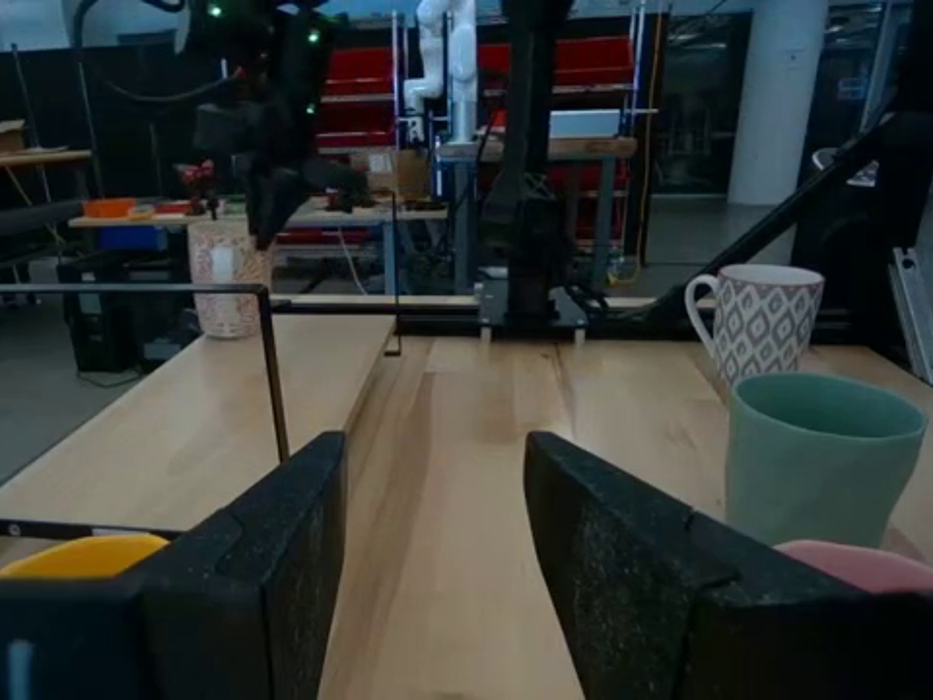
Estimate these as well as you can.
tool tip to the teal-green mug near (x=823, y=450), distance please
Approximately 11.1 in.
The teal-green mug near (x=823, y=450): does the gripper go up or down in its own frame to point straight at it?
Down.
